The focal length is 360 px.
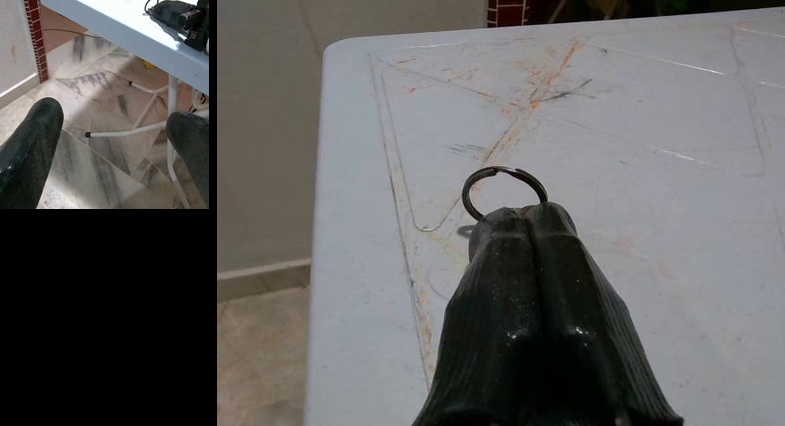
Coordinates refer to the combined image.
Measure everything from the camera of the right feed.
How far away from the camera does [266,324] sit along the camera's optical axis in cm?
84.9

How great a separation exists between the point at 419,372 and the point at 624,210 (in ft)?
0.285

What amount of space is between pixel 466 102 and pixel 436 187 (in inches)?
2.70

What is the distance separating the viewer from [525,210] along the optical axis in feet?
0.369

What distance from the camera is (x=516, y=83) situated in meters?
0.200

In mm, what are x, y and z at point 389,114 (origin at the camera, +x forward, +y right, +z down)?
(170, -54, -44)

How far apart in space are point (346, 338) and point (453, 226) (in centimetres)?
4.6

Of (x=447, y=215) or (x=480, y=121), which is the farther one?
(x=480, y=121)

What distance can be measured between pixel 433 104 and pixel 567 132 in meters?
0.068

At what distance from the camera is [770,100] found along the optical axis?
0.199 metres

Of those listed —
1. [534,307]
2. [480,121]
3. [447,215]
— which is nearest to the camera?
[534,307]

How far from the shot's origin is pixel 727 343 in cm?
9.3

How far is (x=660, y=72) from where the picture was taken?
0.220 meters

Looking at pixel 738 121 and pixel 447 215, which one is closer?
pixel 447 215

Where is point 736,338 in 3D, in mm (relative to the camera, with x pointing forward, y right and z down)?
(94, 63, 35)

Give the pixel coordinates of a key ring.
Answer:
[503,176]

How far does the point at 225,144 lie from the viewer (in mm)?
656

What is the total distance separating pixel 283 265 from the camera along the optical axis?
2.866 ft
